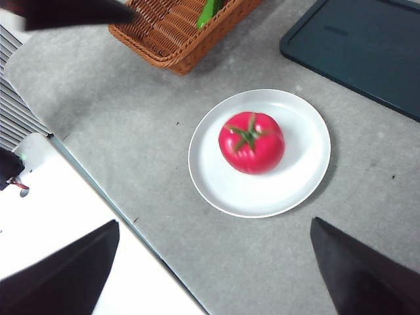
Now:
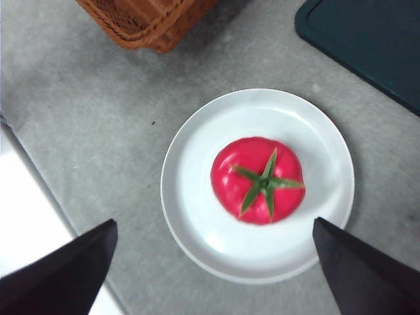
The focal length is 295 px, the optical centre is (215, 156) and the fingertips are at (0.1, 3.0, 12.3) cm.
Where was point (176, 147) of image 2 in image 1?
[198, 136]
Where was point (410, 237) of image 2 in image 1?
[374, 178]
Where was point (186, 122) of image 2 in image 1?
[204, 117]
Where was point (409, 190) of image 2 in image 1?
[370, 147]
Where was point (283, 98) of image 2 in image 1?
[273, 94]
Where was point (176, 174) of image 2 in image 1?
[199, 154]
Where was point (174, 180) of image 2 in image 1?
[198, 159]
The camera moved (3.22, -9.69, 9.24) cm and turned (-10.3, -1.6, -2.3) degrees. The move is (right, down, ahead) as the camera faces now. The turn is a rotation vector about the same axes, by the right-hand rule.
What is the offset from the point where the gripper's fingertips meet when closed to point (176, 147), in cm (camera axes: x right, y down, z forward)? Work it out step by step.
Match in image 1: (198, 136)
Lens distortion: small
Without the rotation = (198, 136) rotated by (10.3, 1.6, 2.3) degrees = (208, 81)
Disparity in y = 81 − 147 = -66 px
Pixels from centre = 81 − 156 = -75 px
Depth = (focal length × move down − pixels from centre × move ahead) / disparity = (295 × (-9.69) − (-75) × 9.24) / (-66) = (-2858.55 − (-693)) / (-66) = -2165.55 / (-66) = 32.8 cm
Right of the camera = (x − centre x) × depth / focal length = (176 − 215) × 32.8 / 295 = -4.3 cm
Down from the camera = (y − centre y) × depth / focal length = (147 − 156) × 32.8 / 295 = -1.0 cm
Offset = (right, down, depth) − fingertips = (-4.3, -1.0, 32.8) − (0.1, 3.0, 12.3) = (-4.4, -4.0, 20.5) cm
Between the fingers? no
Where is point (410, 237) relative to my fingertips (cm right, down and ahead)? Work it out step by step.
Match in image 1: (374, 178)
Lens distortion: small
Without the rotation = (374, 178) rotated by (10.3, 1.6, 2.3) degrees = (385, 131)
Disparity in y = 131 − 237 = -106 px
Pixels from centre = 131 − 156 = -25 px
Depth = (focal length × move down − pixels from centre × move ahead) / disparity = (295 × (-9.69) − (-25) × 9.24) / (-106) = (-2858.55 − (-231)) / (-106) = -2627.55 / (-106) = 24.8 cm
Right of the camera = (x − centre x) × depth / focal length = (410 − 215) × 24.8 / 295 = 16.4 cm
Down from the camera = (y − centre y) × depth / focal length = (237 − 156) × 24.8 / 295 = 6.8 cm
Offset = (right, down, depth) − fingertips = (16.4, 6.8, 24.8) − (0.1, 3.0, 12.3) = (16.3, 3.8, 12.5) cm
Between the fingers? no
